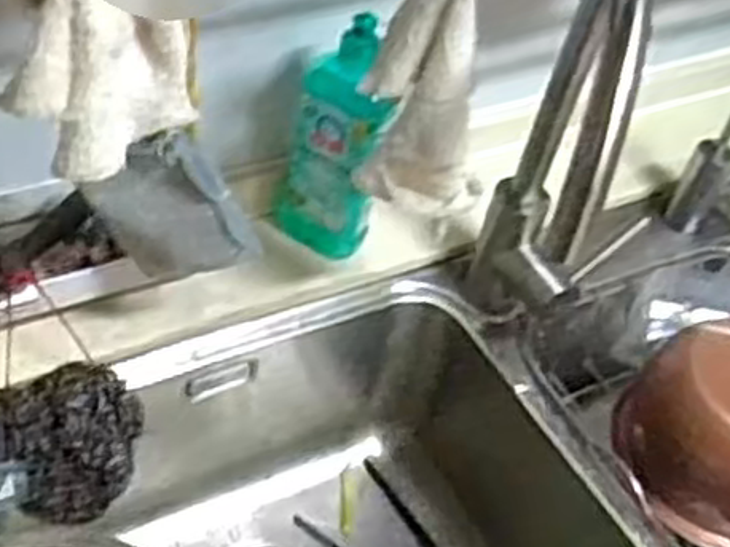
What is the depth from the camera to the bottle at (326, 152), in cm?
83.7
